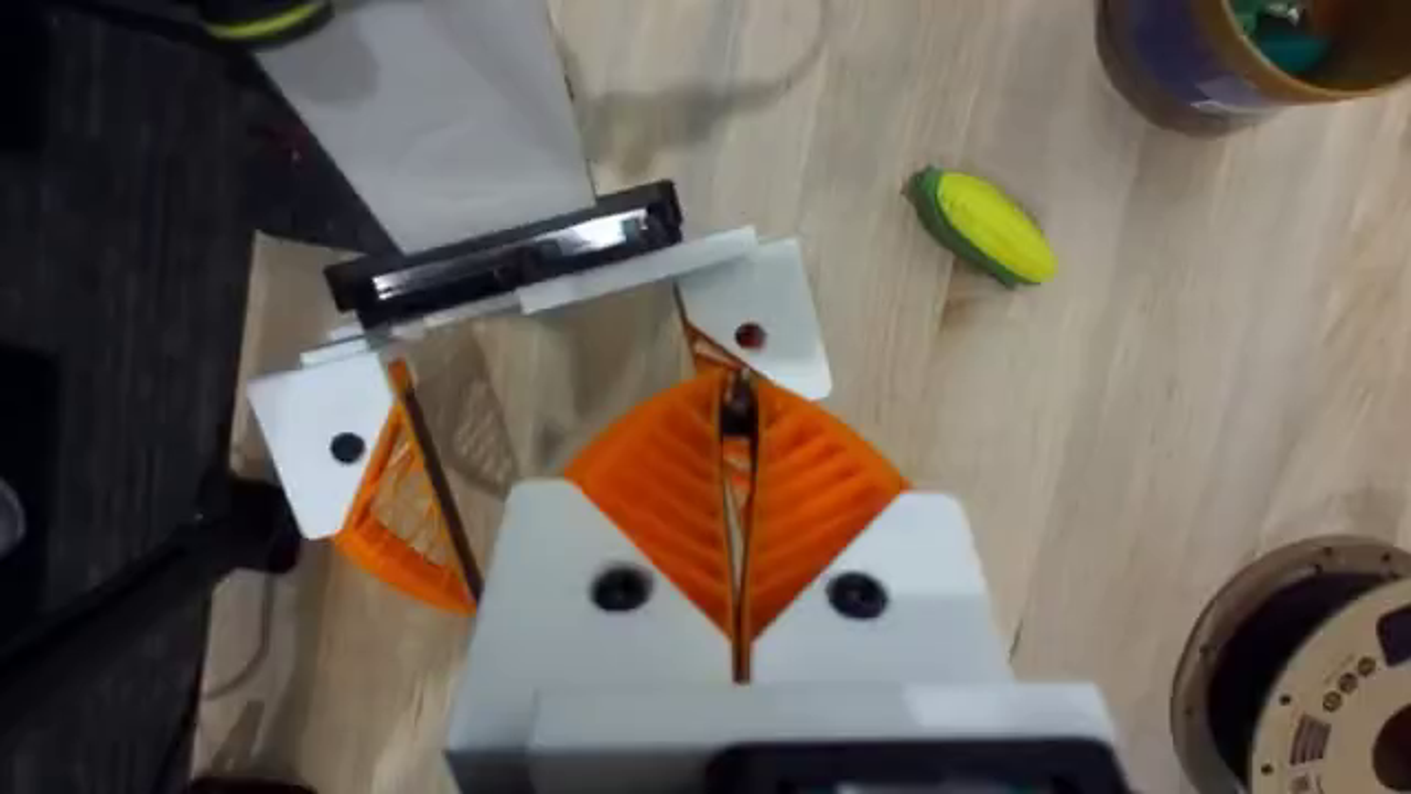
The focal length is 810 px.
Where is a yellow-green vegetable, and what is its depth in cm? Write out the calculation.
Location: (986, 226)
Edges: (915, 175), (1053, 278)
Apparent size = sqrt((1053 - 915)^2 + (278 - 175)^2) = 172 px
True size ≈ 9.3 cm
Depth = focal length * true size / apparent size = 810 * 9.3 / 172 = 43.8 cm
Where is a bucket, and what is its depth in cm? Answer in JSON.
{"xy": [1235, 56], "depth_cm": 36.1}
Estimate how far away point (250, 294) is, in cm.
40.3
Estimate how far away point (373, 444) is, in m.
0.249
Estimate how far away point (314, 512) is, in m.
0.249
